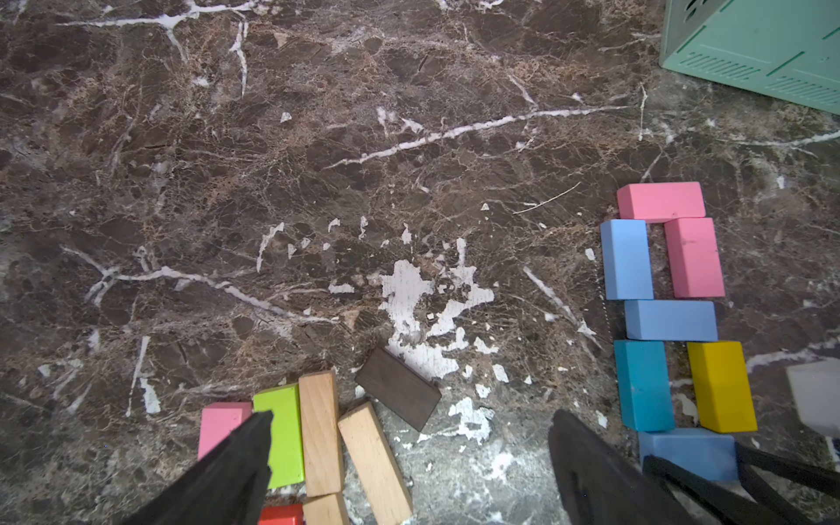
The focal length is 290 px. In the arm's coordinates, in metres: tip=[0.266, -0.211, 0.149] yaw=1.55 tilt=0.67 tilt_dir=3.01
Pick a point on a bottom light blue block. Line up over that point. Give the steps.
Bottom light blue block: pixel (686, 452)
Spot straight below the gripper: (396, 369)
Error right in the picture ≈ 0.212 m
Error up in the picture ≈ -0.057 m
Picture right, in the arm's axes = (cos(yaw), sin(yaw)) = (cos(1.55), sin(1.55)) = (0.021, 1.000)
Picture up, in the arm's axes = (-sin(yaw), cos(yaw)) = (-1.000, 0.021)
Move = error right · picture right + error up · picture up = 0.212 · (0.021, 1.000) + (-0.057) · (-1.000, 0.021) = (0.061, 0.211) m
Target = tip + move = (0.266, -0.211) + (0.061, 0.211) = (0.327, 0.000) m
Length of the move = √(0.061² + 0.211²) = 0.220 m
Already lined up (within 0.02 m)? 0.220 ≥ 0.02, so no
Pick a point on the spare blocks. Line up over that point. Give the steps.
Spare blocks: pixel (318, 437)
Spot straight below the gripper: (396, 369)
Error right in the picture ≈ -0.054 m
Error up in the picture ≈ -0.043 m
Picture right, in the arm's axes = (cos(yaw), sin(yaw)) = (cos(1.55), sin(1.55)) = (0.021, 1.000)
Picture up, in the arm's axes = (-sin(yaw), cos(yaw)) = (-1.000, 0.021)
Move = error right · picture right + error up · picture up = -0.054 · (0.021, 1.000) + (-0.043) · (-1.000, 0.021) = (0.042, -0.055) m
Target = tip + move = (0.266, -0.211) + (0.042, -0.055) = (0.308, -0.266) m
Length of the move = √(0.042² + (-0.055)²) = 0.069 m
Already lined up (within 0.02 m)? 0.069 ≥ 0.02, so no
